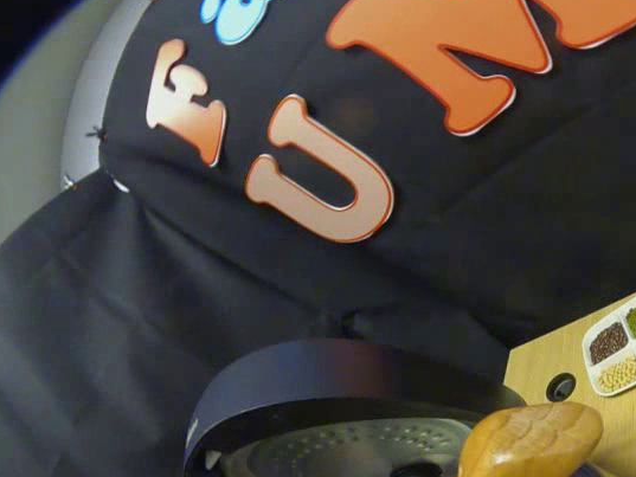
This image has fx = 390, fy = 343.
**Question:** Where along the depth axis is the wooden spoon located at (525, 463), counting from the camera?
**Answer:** Approximately 6.7 centimetres

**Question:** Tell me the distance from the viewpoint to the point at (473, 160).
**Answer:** Approximately 53.8 centimetres

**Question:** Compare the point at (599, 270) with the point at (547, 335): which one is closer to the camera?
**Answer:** The point at (599, 270)

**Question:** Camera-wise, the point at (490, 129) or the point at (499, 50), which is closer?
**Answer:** The point at (499, 50)

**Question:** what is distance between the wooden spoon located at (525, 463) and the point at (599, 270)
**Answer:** Approximately 60.9 centimetres

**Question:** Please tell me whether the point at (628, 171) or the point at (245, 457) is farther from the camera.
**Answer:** The point at (628, 171)

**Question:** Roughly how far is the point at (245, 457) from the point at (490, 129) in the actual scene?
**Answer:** Approximately 52.7 centimetres

